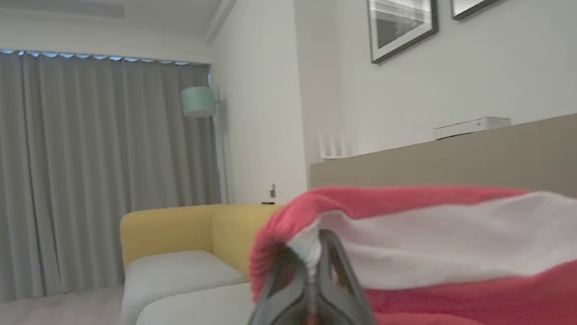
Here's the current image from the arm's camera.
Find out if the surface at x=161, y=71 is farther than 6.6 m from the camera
no
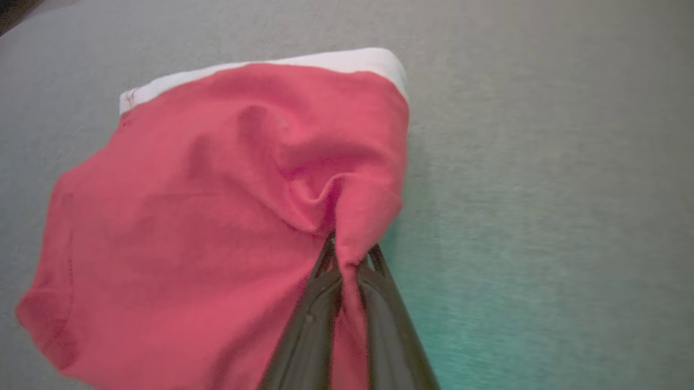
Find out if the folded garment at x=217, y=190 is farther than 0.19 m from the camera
no
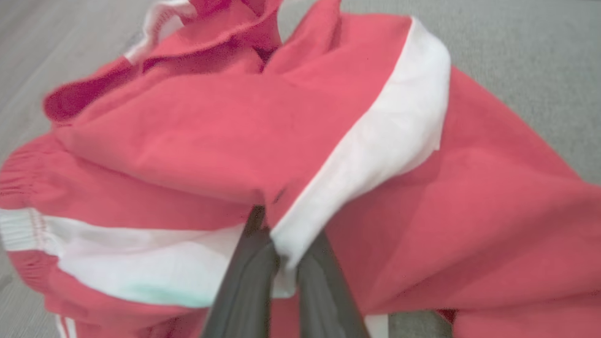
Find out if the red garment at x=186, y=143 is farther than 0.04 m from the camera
yes
